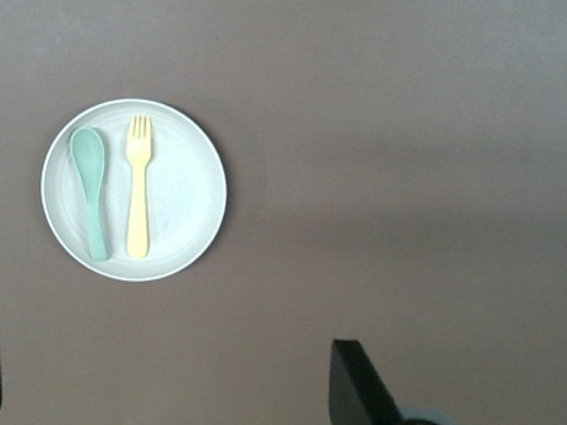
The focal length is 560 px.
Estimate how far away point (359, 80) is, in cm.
59.3
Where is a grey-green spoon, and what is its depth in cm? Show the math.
Pixel: (88, 156)
Edge pixels: (87, 127), (91, 256)
Size in pixels = sqrt((91 - 87)^2 + (256 - 127)^2) = 129 px
Real size ≈ 14.5 cm
Depth = focal length * real size / size in pixels = 560 * 14.5 / 129 = 62.9 cm
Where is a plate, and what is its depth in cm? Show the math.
Pixel: (185, 178)
Edge pixels: (67, 124), (198, 255)
Size in pixels = sqrt((198 - 67)^2 + (255 - 124)^2) = 185 px
Real size ≈ 20.3 cm
Depth = focal length * real size / size in pixels = 560 * 20.3 / 185 = 61.4 cm
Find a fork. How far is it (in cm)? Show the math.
Pixel: (141, 127)
Edge pixels: (138, 116), (138, 258)
Size in pixels = 258 - 116 = 142 px
Real size ≈ 15.8 cm
Depth = focal length * real size / size in pixels = 560 * 15.8 / 142 = 62.3 cm
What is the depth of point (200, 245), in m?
0.616
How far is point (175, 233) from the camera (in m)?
0.626
